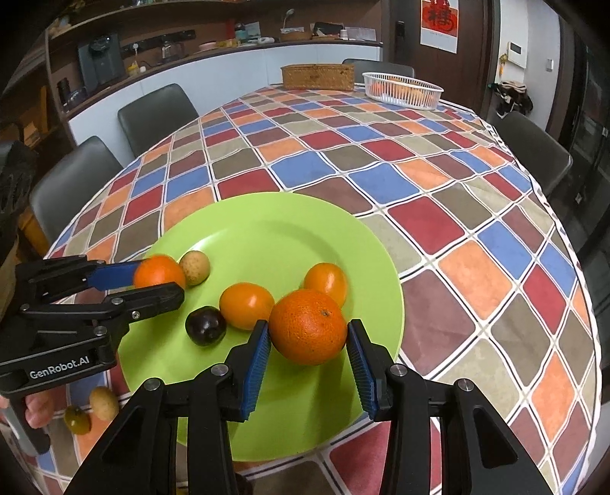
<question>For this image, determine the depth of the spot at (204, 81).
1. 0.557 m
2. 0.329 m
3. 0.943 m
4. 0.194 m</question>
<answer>3. 0.943 m</answer>
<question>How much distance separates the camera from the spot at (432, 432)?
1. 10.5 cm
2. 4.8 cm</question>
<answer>1. 10.5 cm</answer>
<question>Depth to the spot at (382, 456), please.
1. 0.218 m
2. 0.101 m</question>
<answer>2. 0.101 m</answer>
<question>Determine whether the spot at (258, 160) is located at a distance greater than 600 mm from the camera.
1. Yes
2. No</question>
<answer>2. No</answer>
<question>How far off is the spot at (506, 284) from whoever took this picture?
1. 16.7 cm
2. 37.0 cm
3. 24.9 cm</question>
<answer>1. 16.7 cm</answer>
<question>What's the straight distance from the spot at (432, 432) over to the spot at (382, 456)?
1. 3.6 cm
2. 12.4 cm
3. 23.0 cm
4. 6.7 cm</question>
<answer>1. 3.6 cm</answer>
